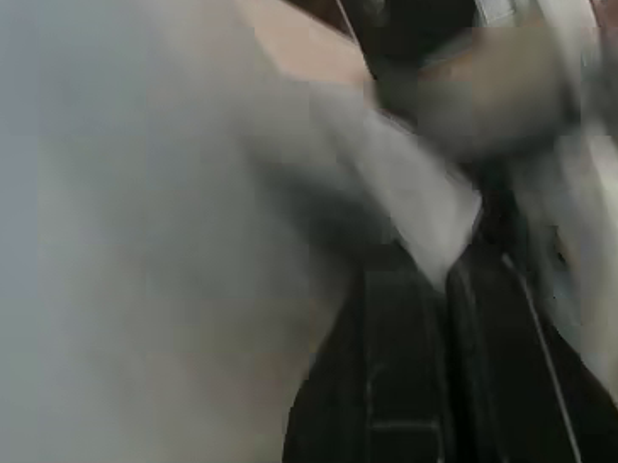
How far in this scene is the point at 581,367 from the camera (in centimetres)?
6.5

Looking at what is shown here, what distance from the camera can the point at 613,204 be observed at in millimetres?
114

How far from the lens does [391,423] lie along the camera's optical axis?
2.40 inches

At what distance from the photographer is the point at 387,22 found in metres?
0.13

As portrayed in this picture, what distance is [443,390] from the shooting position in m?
0.06

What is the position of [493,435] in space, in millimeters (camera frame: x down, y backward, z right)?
(18, -59, 16)

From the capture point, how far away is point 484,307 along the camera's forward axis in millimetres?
70

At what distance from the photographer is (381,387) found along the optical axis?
64mm

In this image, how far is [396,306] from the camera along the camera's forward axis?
7.3 cm

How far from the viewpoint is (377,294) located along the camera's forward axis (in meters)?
0.07

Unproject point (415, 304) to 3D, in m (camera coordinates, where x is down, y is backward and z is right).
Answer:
(0.008, -0.073, 0.012)
